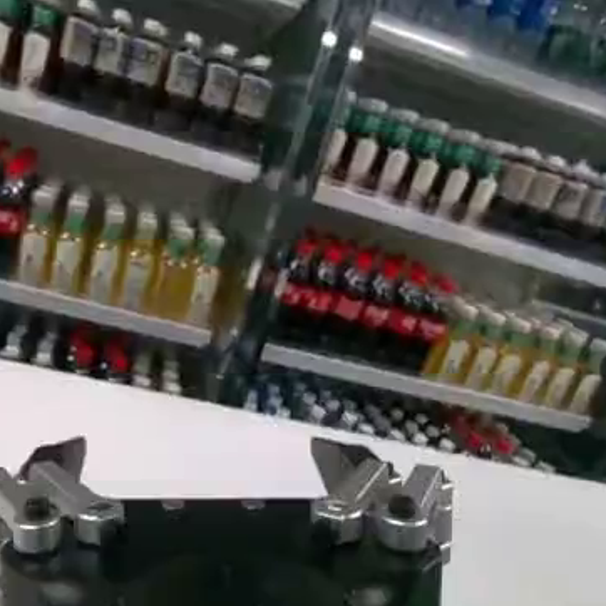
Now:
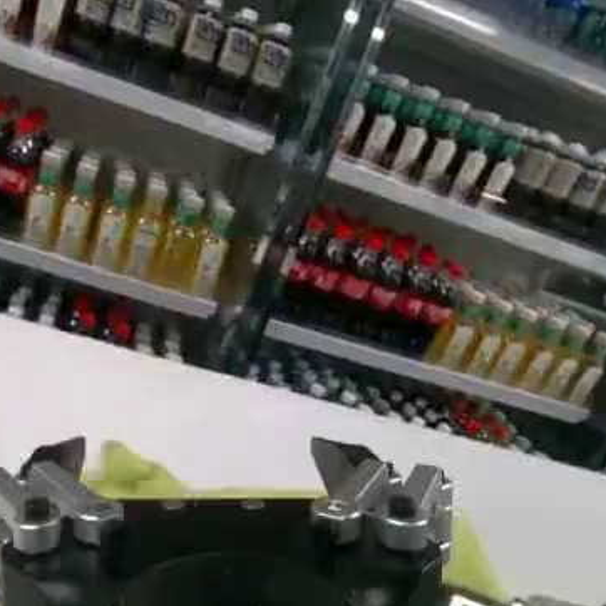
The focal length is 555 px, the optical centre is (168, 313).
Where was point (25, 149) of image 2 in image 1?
[16, 190]
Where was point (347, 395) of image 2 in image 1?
[347, 416]
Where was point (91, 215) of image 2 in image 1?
[83, 250]
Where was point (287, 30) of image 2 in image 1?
[265, 63]
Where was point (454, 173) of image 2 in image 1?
[438, 191]
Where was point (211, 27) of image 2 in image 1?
[192, 64]
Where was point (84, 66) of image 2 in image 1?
[70, 107]
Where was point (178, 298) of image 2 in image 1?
[174, 328]
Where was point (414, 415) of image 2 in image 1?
[416, 433]
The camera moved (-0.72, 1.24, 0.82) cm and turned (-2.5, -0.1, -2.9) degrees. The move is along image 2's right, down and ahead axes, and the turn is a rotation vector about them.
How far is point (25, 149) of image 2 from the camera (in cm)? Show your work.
Match in image 1: (16, 190)
Lens distortion: small
With the camera's turn undone = (16, 190) rotated by (2.5, 0.1, 2.9) degrees = (22, 157)
Disparity in y = 157 - 149 = 8 px, too small to triangulate
Depth by eye ≈ 107.8 cm
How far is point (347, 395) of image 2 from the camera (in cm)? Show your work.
Match in image 1: (347, 416)
Lens distortion: small
With the camera's turn undone = (347, 416) rotated by (2.5, 0.1, 2.9) degrees = (342, 400)
Disparity in x = 342 - 347 = -5 px, too small to triangulate
Depth by eye ≈ 130.4 cm
